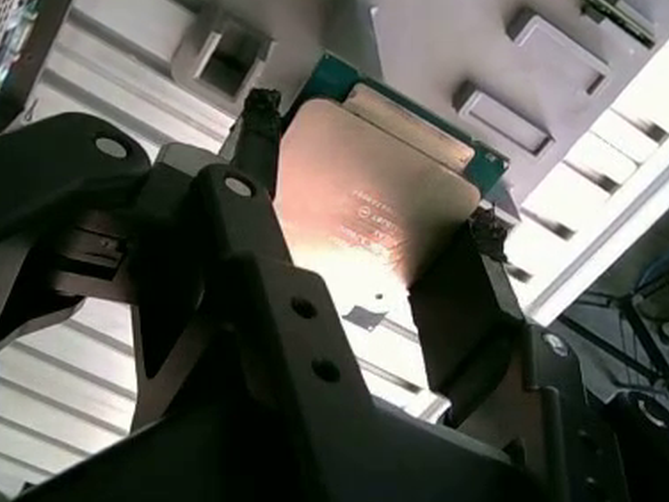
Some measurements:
By my estimate, the cpu at x=385, y=203 is 5.7 inches from the camera.
Of point x=580, y=63 and point x=290, y=292, the more distant from the viewpoint is point x=580, y=63.
Point x=283, y=125 is at a depth of 5.4 inches.
